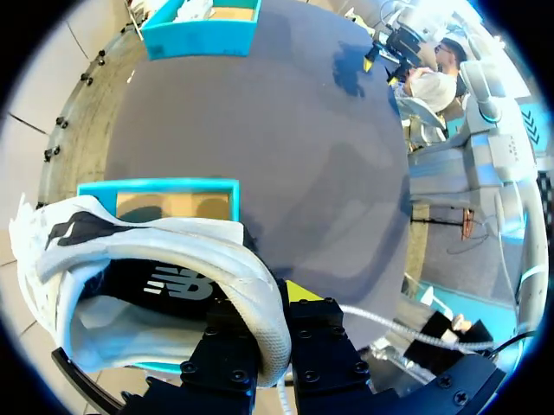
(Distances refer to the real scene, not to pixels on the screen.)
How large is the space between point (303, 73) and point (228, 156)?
0.359 meters

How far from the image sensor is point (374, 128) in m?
0.514

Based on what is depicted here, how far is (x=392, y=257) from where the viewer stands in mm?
546

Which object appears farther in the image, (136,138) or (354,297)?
(354,297)

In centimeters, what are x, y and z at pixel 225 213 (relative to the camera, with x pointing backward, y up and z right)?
(-37.9, -0.5, -10.6)

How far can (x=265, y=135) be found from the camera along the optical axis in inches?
16.04

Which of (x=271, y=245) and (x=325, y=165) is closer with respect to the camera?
(x=271, y=245)

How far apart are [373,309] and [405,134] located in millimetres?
2139

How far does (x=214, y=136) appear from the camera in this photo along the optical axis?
0.373 meters

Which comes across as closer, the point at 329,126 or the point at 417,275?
the point at 329,126

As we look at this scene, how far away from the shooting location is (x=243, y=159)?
394 millimetres

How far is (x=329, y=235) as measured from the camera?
0.461 metres

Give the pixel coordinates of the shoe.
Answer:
(164, 281)

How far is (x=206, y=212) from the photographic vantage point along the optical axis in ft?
1.207

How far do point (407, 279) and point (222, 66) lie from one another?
2.464 m

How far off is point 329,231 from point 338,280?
0.494 feet

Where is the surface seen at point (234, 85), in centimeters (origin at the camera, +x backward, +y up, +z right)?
(-38.1, 32.5, -10.7)

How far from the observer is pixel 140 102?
0.309 meters
